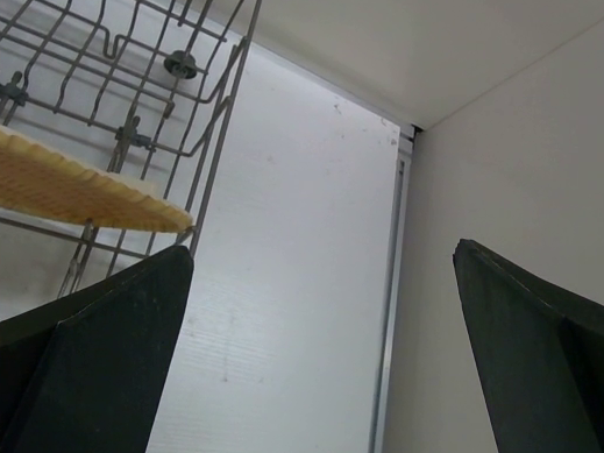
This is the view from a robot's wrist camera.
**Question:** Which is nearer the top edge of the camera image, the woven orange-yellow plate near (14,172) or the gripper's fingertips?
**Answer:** The woven orange-yellow plate near (14,172).

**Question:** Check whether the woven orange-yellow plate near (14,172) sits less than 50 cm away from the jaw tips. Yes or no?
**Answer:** Yes.

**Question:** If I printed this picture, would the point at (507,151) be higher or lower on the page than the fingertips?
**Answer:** Higher.

